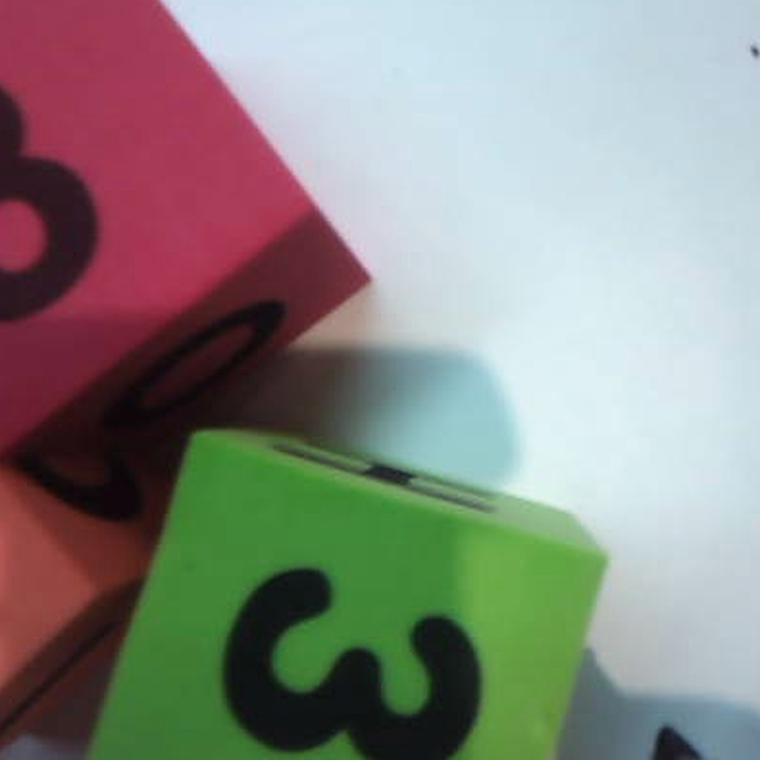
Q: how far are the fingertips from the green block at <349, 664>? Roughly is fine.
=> 1 centimetre
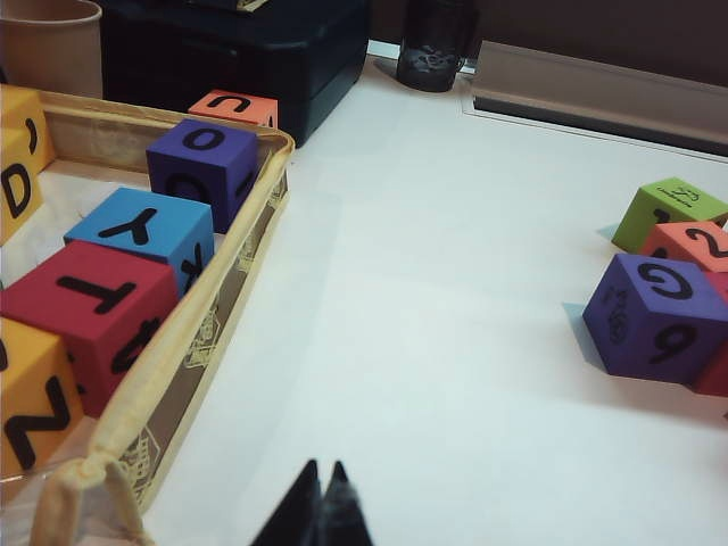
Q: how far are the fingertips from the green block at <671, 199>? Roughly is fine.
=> 37 centimetres
